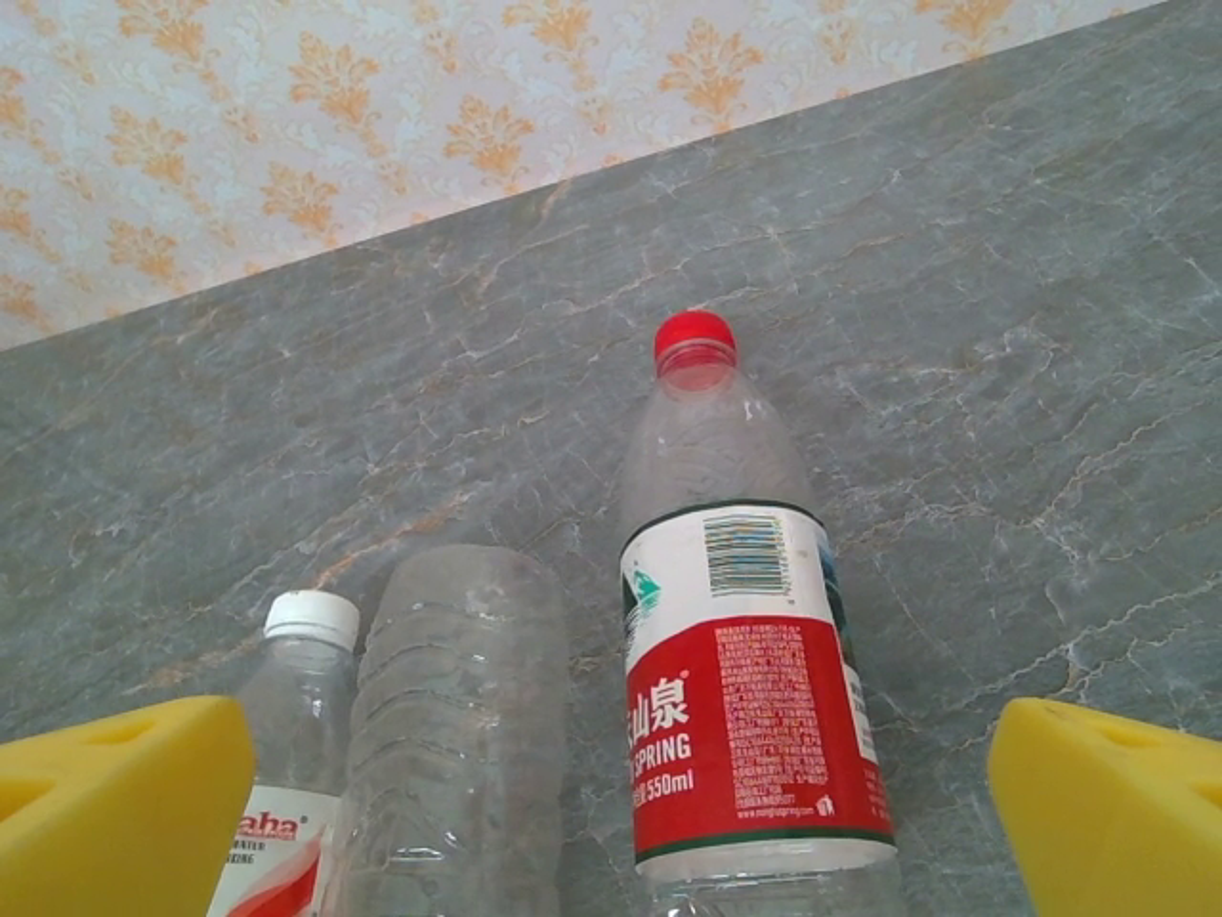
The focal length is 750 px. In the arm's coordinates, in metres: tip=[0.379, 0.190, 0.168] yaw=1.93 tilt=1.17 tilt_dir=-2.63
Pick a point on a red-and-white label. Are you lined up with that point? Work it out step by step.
Red-and-white label: at (745, 650)
Going straight down, the gripper lands at: (772, 873)
Offset right in the picture ≈ 0.001 m
Offset up in the picture ≈ 0.050 m
Picture right, in the arm's axes = (cos(yaw), sin(yaw)) = (cos(1.93), sin(1.93)) = (-0.352, 0.936)
Picture up, in the arm's axes = (-sin(yaw), cos(yaw)) = (-0.936, -0.352)
Move = offset right × picture right + offset up × picture up = 0.001 × (-0.352, 0.936) + 0.050 × (-0.936, -0.352) = (-0.047, -0.017) m
New position = tip + move = (0.379, 0.190) + (-0.047, -0.017) = (0.332, 0.173) m
Distance to move = √((-0.047)² + (-0.017)²) = 0.050 m
Lined up (within 0.02 m)? 0.050 ≥ 0.02, so no
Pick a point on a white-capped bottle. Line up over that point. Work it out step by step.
White-capped bottle: at (296, 765)
Going straight down, the gripper lands at: (772, 873)
Offset right in the picture ≈ -0.140 m
Offset up in the picture ≈ 0.038 m
Picture right, in the arm's axes = (cos(yaw), sin(yaw)) = (cos(1.93), sin(1.93)) = (-0.352, 0.936)
Picture up, in the arm's axes = (-sin(yaw), cos(yaw)) = (-0.936, -0.352)
Move = offset right × picture right + offset up × picture up = -0.140 × (-0.352, 0.936) + 0.038 × (-0.936, -0.352) = (0.014, -0.144) m
New position = tip + move = (0.379, 0.190) + (0.014, -0.144) = (0.393, 0.046) m
Distance to move = √(0.014² + (-0.144)²) = 0.145 m
Lined up already (within 0.02 m)? 0.145 ≥ 0.02, so no
